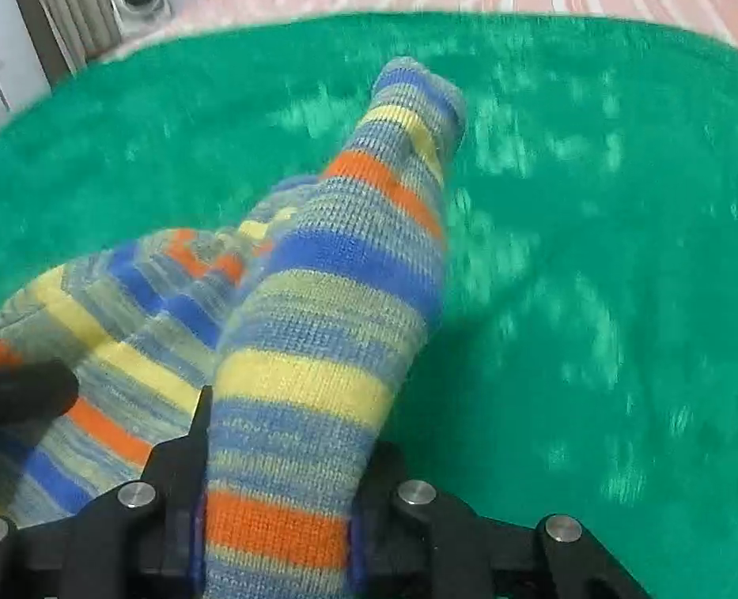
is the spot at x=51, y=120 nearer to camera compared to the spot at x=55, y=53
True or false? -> True
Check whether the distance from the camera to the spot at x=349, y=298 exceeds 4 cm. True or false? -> True
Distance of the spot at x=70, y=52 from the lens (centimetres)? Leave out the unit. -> 178.7
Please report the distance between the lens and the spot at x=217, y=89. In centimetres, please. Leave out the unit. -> 57.9
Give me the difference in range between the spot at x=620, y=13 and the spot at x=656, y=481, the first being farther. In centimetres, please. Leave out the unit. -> 65.2
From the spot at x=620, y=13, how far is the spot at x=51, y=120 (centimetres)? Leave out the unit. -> 116.4
